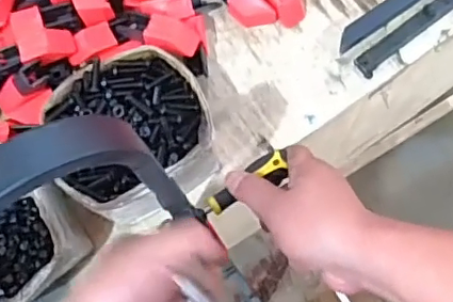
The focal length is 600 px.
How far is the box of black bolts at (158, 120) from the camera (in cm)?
61.6
